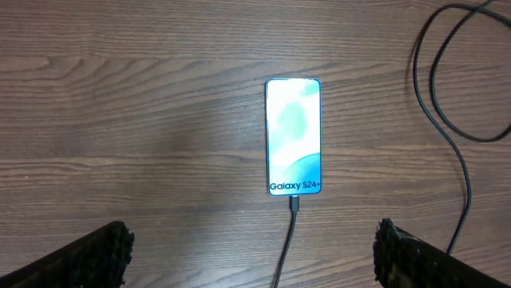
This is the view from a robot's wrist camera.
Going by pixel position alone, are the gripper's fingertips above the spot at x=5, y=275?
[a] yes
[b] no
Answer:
a
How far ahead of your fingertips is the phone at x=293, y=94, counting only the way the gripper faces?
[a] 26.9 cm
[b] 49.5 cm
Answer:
a
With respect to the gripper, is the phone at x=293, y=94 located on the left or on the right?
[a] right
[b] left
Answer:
a
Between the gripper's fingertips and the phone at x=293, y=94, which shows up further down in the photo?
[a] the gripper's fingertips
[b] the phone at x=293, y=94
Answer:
a
